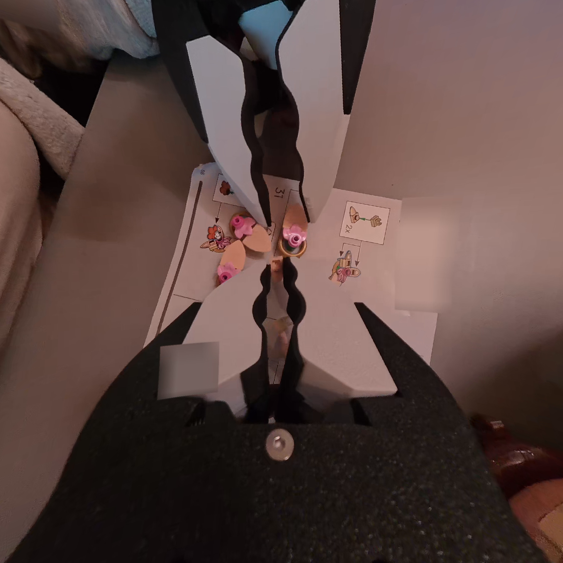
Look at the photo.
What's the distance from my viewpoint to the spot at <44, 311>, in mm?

166 mm

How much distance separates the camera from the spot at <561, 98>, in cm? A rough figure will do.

16 cm

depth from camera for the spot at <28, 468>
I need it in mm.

148 mm

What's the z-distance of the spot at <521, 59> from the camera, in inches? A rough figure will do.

7 in

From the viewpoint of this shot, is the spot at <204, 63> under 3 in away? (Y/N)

N

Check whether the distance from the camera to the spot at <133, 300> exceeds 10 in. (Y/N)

N

